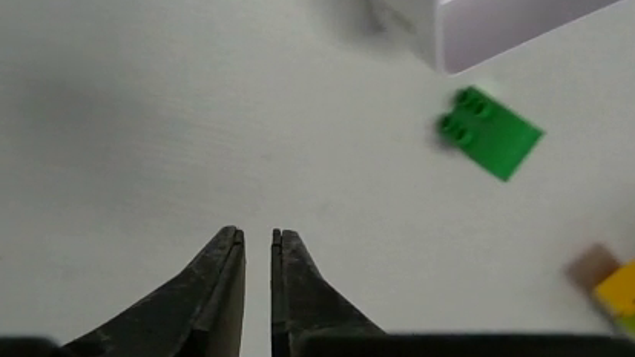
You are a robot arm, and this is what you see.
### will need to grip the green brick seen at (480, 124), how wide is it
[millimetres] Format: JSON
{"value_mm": 31}

